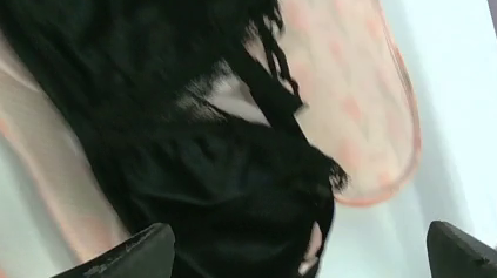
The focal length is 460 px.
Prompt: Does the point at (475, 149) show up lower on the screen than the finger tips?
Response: no

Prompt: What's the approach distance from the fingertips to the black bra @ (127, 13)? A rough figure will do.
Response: around 6 inches

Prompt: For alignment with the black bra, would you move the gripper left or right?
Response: left

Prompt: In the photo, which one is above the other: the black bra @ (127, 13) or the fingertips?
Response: the black bra @ (127, 13)

